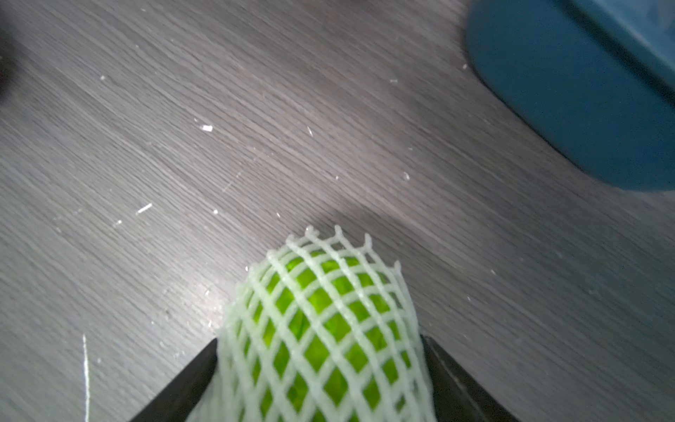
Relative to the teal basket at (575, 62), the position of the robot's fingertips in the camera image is lower.
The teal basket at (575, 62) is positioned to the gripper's right.
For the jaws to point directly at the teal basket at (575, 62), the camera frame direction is up.
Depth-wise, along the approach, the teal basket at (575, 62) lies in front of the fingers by 40 millimetres.
